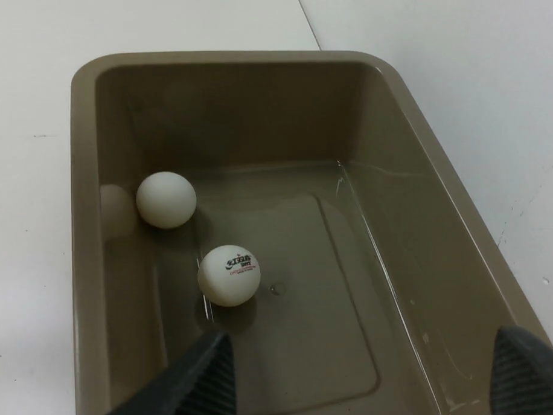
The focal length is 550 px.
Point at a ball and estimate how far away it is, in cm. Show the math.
Location: (229, 267)
Endpoints: (198, 276), (260, 276)
Span in the image = 260 - 198 = 62 px
Real span ≈ 3.9 cm
Distance = focal length · real span / span in the image = 550 · 3.9 / 62 = 34.6 cm
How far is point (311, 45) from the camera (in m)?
0.58
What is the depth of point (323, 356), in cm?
34.9
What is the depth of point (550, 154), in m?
0.27
